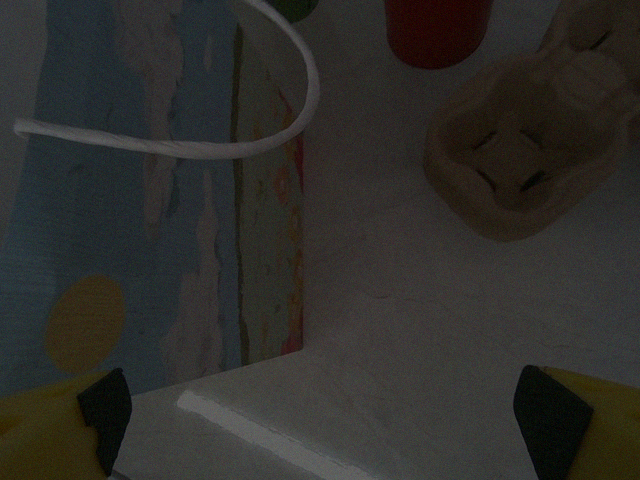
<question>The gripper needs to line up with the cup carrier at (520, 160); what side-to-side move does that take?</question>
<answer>Maybe 0.147 metres right.</answer>
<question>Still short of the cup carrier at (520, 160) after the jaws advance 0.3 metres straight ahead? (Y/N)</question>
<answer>N</answer>
